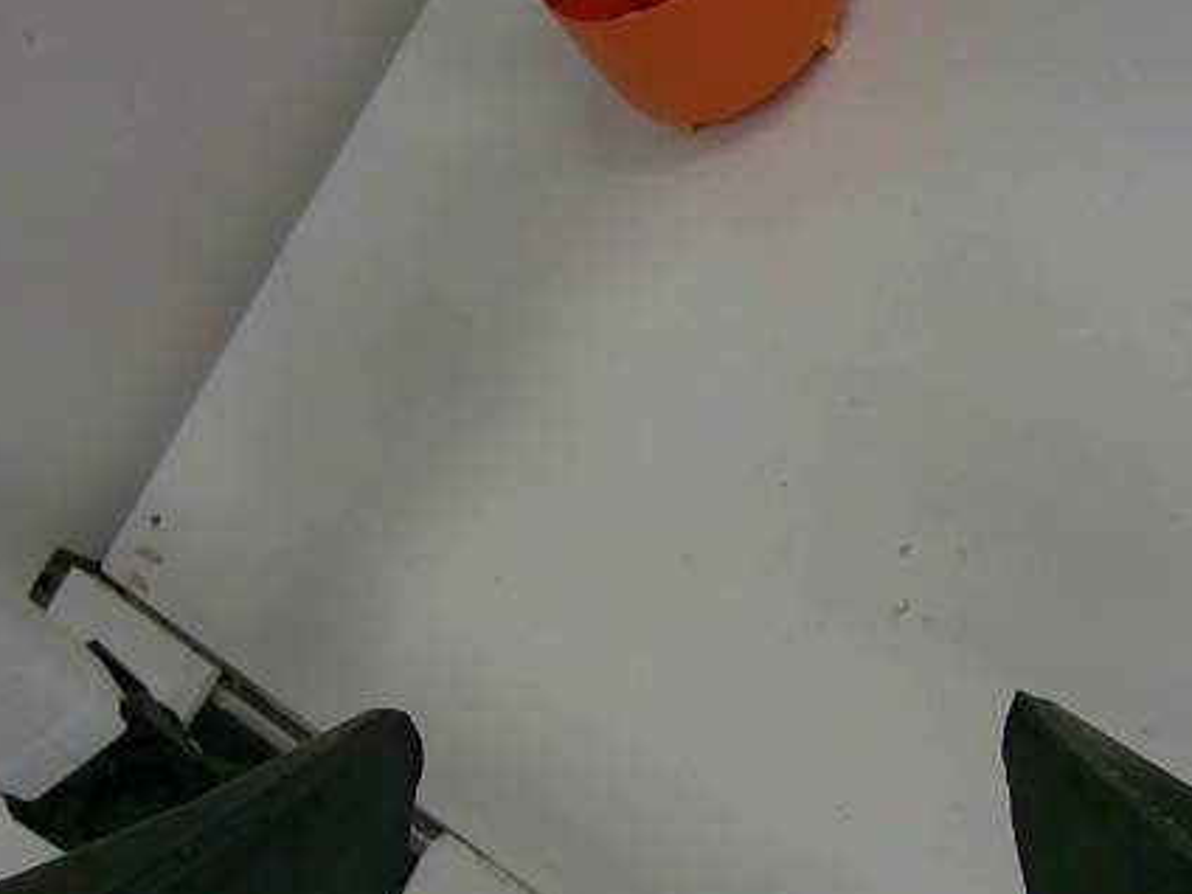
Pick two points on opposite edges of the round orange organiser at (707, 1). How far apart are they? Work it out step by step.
Physical span ≈ 14.2 cm
Edge pixels: (555, 15), (839, 15)
Apparent span = 839 − 555 = 284 px
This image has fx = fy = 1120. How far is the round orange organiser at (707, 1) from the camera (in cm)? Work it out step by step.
Depth = focal length × physical span / apparent span = 1120 × 14.2 / 284 = 56.0 cm
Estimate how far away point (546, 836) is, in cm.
50.7
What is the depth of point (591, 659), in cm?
52.8
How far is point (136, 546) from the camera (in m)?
0.728
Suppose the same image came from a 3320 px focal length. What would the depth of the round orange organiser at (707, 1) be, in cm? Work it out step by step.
Depth = focal length × physical span / apparent span = 3320 × 14.2 / 284 = 166.0 cm
